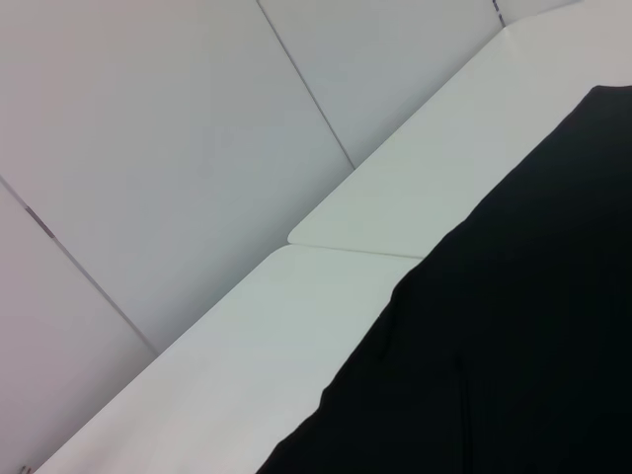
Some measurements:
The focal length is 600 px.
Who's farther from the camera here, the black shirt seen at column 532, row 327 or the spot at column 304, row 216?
The spot at column 304, row 216
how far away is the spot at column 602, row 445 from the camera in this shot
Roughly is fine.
Around 33 centimetres
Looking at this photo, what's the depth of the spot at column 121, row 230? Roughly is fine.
Around 76 centimetres
